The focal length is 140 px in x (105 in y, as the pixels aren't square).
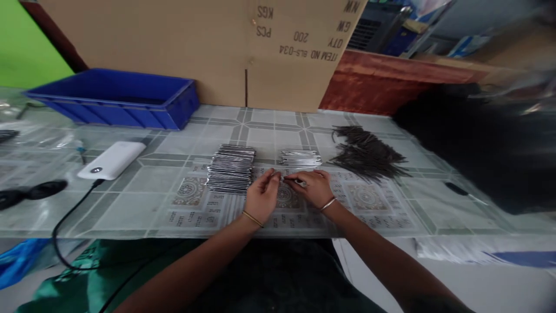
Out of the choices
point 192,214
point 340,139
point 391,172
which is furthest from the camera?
point 340,139

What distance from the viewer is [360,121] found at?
0.715m

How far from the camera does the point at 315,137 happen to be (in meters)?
0.572

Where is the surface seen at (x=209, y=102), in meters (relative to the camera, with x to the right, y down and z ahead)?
(-0.285, -0.337, 0.626)

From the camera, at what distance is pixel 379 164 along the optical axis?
0.493 m

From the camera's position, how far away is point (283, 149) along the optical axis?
49.2 centimetres

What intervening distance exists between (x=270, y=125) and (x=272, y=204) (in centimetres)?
44.5

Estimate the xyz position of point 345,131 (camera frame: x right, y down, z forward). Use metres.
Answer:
(0.310, -0.147, 0.576)

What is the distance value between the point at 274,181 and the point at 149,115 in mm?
452

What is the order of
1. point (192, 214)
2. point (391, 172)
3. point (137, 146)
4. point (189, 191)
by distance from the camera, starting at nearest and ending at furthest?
point (192, 214)
point (189, 191)
point (137, 146)
point (391, 172)

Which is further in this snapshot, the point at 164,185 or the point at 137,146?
the point at 137,146

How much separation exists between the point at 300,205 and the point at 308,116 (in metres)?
0.548

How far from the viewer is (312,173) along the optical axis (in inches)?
13.02

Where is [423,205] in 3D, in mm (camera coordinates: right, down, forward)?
(467, 193, 422)

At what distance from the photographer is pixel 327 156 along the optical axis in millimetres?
498

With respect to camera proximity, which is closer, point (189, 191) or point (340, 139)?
point (189, 191)

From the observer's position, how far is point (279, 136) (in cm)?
54.4

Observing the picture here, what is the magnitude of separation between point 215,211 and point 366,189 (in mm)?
441

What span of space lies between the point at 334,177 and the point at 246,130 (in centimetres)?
39.3

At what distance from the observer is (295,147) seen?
1.675 feet

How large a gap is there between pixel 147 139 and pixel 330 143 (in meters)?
0.649

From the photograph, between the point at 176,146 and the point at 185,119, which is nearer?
the point at 176,146

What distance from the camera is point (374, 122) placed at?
2.354ft
